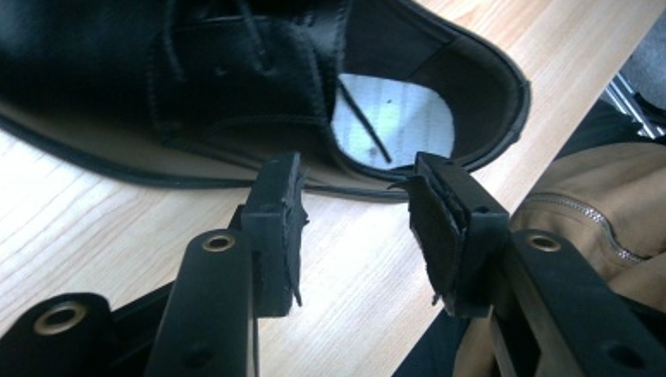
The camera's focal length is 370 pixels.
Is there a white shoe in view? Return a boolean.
False

Give the pixel coordinates of the shoe.
<224, 78>

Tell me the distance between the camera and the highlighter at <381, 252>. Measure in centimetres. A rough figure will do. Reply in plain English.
No highlighter in view, so I can't say.

